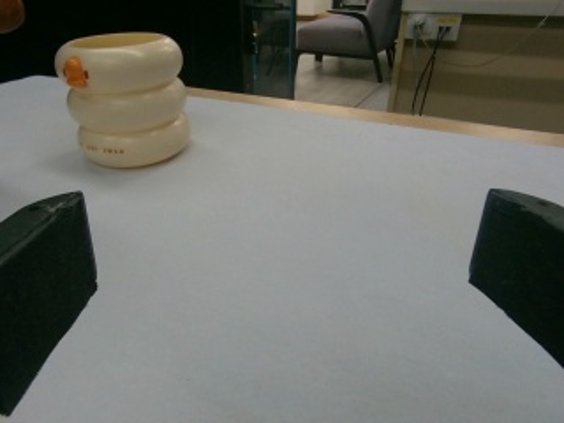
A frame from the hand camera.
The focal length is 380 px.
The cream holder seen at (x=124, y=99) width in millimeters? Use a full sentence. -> For the cream holder seen at (x=124, y=99), the width is 97 millimetres.
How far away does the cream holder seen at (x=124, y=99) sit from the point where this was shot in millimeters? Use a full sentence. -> By my estimate, the cream holder seen at (x=124, y=99) is 304 millimetres from the camera.
